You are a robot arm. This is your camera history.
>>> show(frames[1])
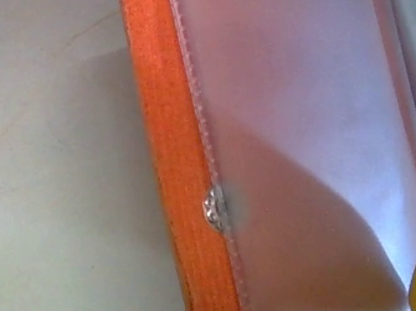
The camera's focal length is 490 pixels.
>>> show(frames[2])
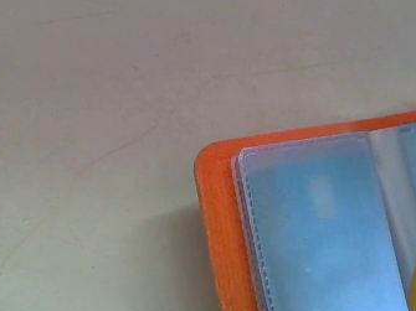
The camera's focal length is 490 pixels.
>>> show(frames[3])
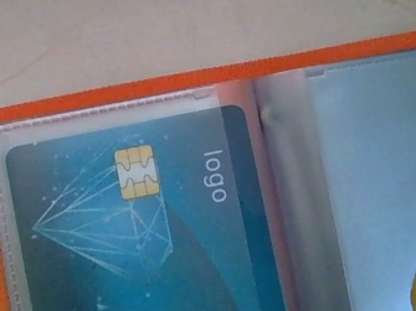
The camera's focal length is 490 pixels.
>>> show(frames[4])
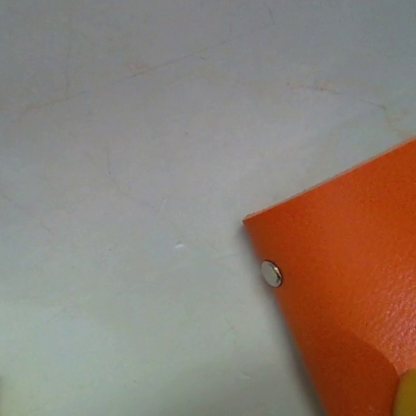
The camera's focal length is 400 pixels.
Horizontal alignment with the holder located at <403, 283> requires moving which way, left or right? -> Right.
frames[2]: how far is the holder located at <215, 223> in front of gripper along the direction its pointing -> Roughly 2.5 centimetres.
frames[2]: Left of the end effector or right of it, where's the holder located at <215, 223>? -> Right.
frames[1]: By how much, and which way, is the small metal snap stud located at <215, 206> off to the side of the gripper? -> 0.7 centimetres right.
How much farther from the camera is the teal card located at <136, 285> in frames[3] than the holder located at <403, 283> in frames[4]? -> 2.4 centimetres.
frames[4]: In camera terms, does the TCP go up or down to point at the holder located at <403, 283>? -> Up.
